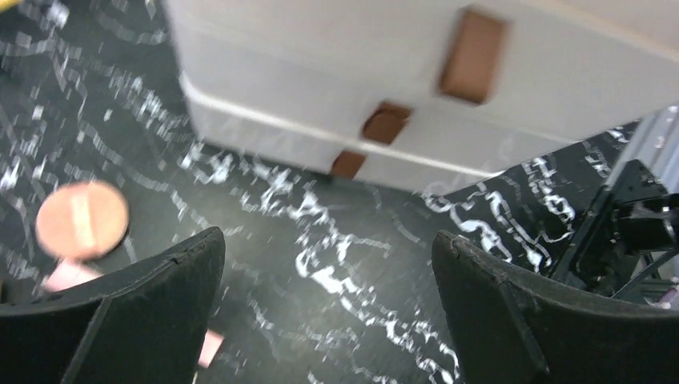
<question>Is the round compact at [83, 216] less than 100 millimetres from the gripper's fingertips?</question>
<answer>No.</answer>
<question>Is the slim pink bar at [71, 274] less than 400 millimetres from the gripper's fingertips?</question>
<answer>Yes.</answer>
